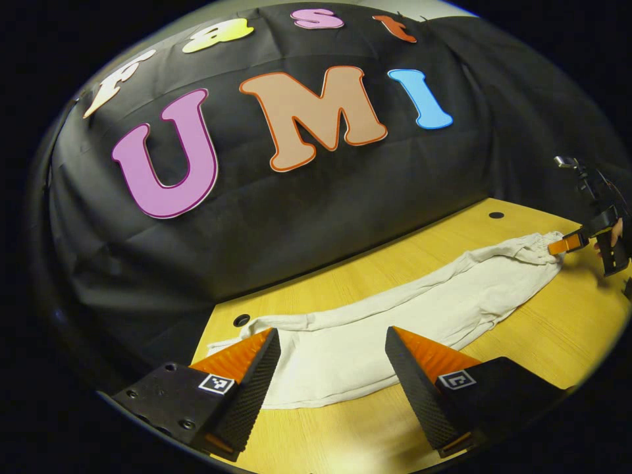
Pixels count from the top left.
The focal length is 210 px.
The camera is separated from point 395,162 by 496 mm.
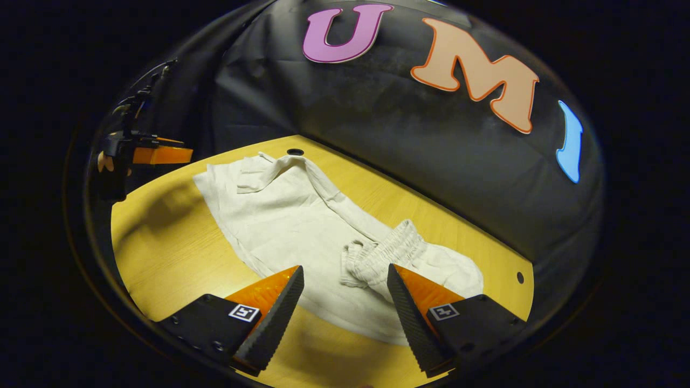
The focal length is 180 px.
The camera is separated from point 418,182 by 519 mm.
